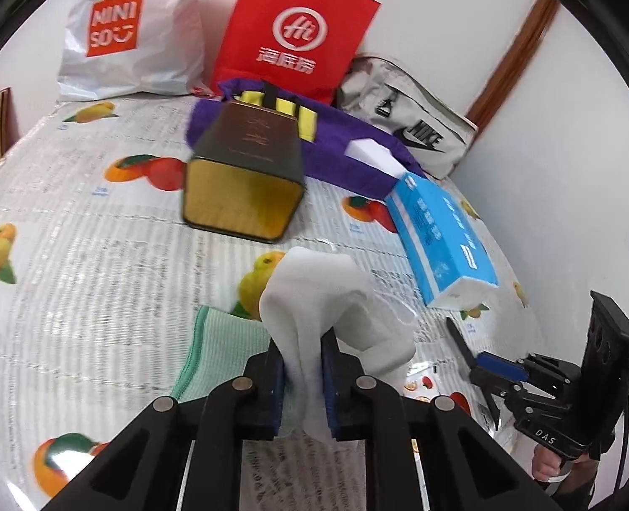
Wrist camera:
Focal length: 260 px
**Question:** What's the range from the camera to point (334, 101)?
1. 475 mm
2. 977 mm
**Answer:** 1

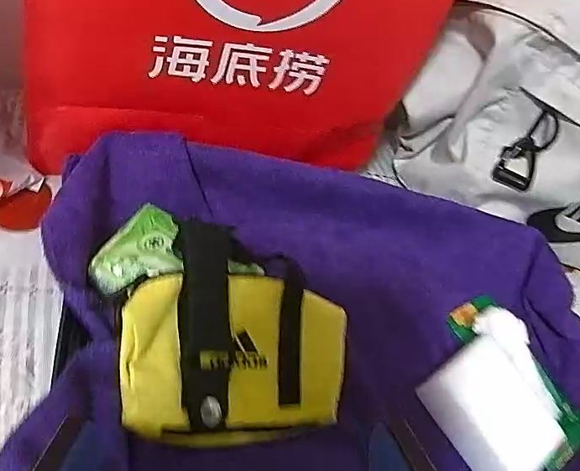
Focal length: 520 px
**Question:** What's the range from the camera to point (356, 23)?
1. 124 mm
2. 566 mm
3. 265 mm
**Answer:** 3

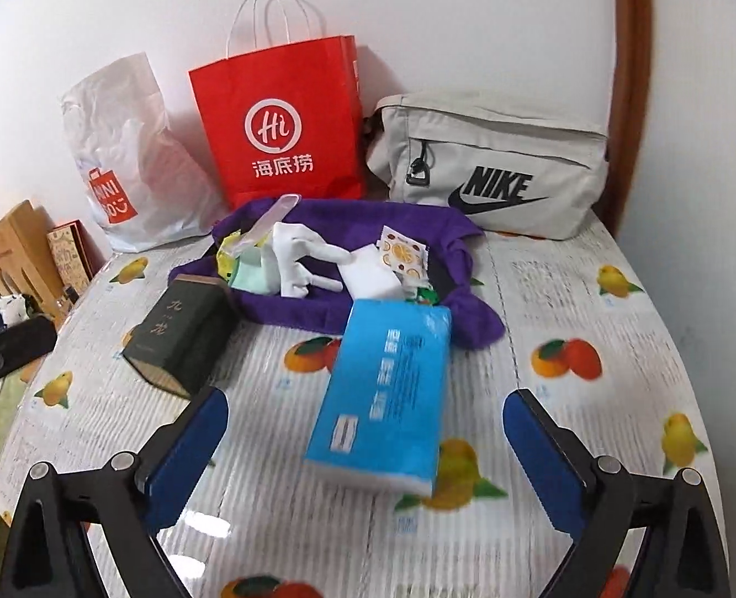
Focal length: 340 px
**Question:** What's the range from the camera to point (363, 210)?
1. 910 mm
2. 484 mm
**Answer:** 2

